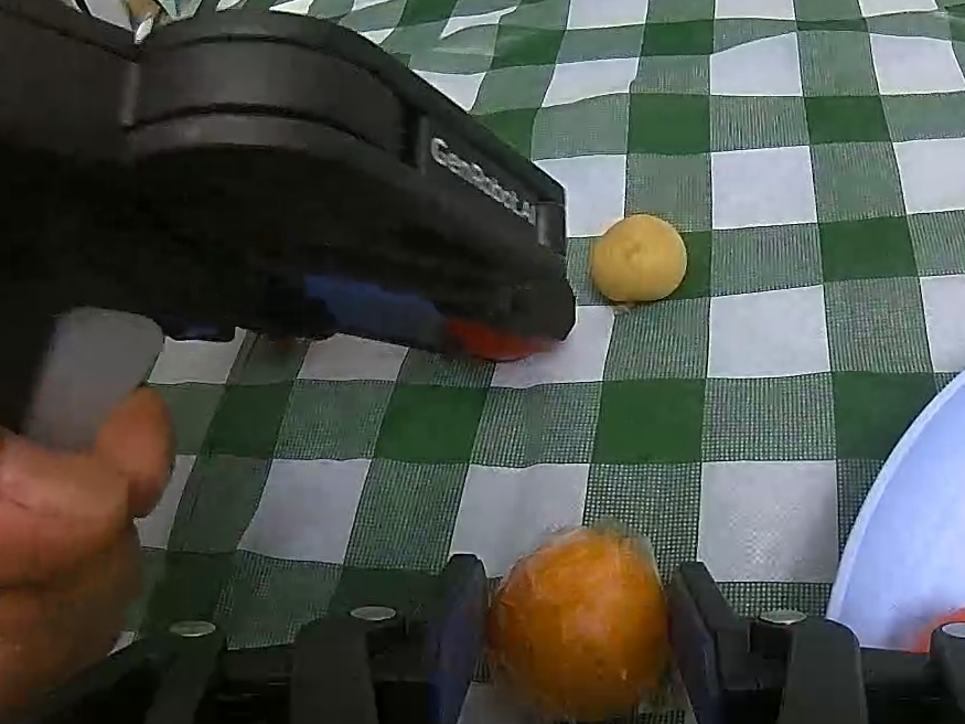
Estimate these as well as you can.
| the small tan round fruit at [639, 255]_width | 1.1 inches |
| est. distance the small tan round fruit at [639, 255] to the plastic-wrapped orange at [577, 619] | 5.2 inches |
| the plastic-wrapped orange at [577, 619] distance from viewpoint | 4.9 inches |
